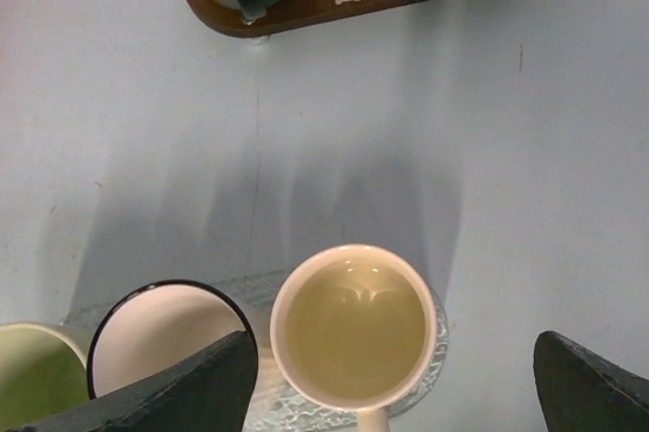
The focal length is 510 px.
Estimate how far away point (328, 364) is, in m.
0.33
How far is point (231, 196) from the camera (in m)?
0.37
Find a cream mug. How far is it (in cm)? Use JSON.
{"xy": [353, 325], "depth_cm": 34.6}
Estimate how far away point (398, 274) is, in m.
0.28
